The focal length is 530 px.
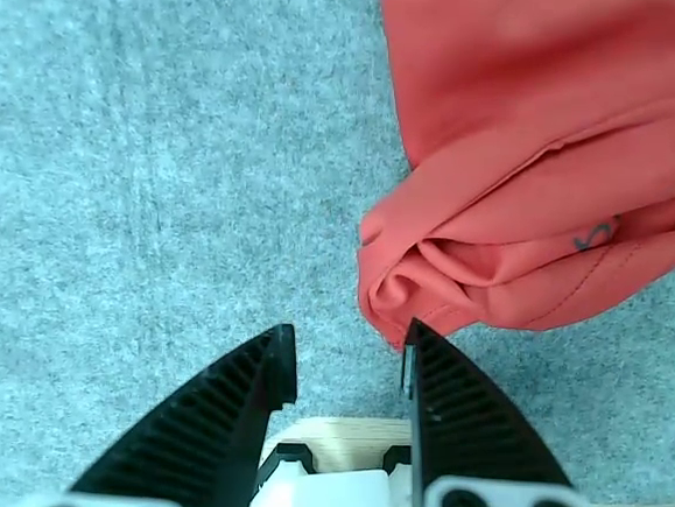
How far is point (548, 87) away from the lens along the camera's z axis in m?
0.17

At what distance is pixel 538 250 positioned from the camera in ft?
0.57

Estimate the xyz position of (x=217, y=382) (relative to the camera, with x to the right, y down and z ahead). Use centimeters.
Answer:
(-2.5, 2.6, 10.7)

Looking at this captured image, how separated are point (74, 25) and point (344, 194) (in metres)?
0.11

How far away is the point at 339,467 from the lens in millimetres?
263

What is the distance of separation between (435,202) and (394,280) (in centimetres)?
3.0

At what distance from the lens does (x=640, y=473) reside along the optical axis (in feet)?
0.86

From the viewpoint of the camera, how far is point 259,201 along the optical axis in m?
0.20

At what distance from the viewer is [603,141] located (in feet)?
0.54

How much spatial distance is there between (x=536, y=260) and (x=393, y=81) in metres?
0.07

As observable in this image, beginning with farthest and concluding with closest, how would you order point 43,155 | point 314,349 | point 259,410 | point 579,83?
point 314,349, point 43,155, point 579,83, point 259,410

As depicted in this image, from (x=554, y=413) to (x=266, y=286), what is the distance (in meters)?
0.14

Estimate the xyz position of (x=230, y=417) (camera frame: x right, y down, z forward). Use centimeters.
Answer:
(-2.0, 3.1, 9.8)

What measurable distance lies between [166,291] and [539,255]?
0.14m

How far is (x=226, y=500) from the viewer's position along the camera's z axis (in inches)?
3.39

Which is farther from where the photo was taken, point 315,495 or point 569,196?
point 315,495

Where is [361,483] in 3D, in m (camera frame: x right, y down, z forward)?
(0.010, 0.098, 0.227)

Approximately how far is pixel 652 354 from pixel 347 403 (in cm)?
13.4

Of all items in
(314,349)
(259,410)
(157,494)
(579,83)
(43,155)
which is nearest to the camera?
(157,494)

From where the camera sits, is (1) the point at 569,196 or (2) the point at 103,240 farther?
(2) the point at 103,240

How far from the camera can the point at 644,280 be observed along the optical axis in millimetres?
181

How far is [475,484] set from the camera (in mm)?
78

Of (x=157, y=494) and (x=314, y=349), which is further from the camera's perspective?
(x=314, y=349)
